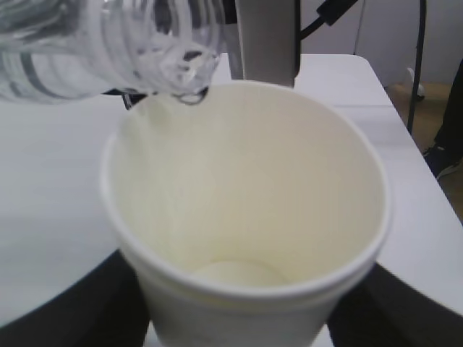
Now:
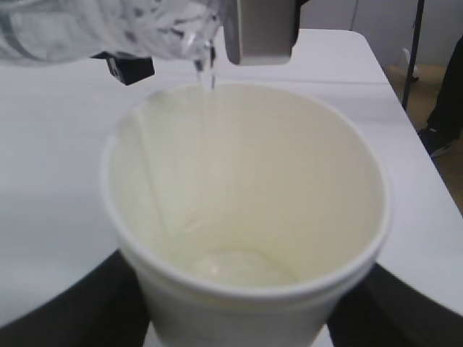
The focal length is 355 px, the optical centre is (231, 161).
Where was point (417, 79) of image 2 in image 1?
[423, 97]
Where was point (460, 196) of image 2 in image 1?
out of view
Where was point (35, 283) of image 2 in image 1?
hidden
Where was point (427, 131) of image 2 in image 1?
[434, 149]
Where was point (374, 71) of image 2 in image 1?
[377, 94]
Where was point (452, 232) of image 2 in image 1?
[461, 253]
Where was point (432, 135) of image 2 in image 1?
[440, 154]
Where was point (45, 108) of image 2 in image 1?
[58, 137]
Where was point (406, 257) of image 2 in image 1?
[416, 280]
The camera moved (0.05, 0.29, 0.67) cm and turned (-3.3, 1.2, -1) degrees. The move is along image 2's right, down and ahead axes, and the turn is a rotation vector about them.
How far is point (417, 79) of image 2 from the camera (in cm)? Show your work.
Same point in image 1: (423, 97)
Lens distortion: small
Corrected for the turn = (423, 97) rotated by (3.3, -1.2, 1) degrees = (417, 80)
Parallax in y = 80 − 79 = 1 px, too small to triangulate
Depth ≈ 182.7 cm
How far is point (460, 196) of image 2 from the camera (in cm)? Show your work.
Same point in image 1: out of view, so can't triangulate
Depth ≈ 121.0 cm
